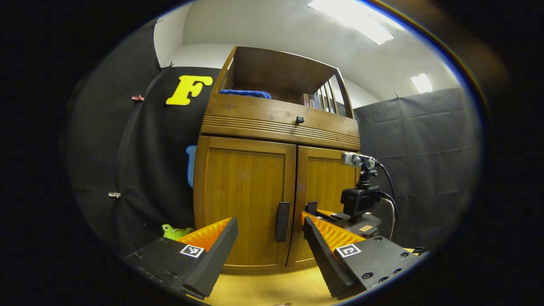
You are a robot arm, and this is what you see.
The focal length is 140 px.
camera range to the spot at (x=295, y=133) ... 424 mm
distance from camera to the shoe cabinet at (x=277, y=127) ... 416 mm
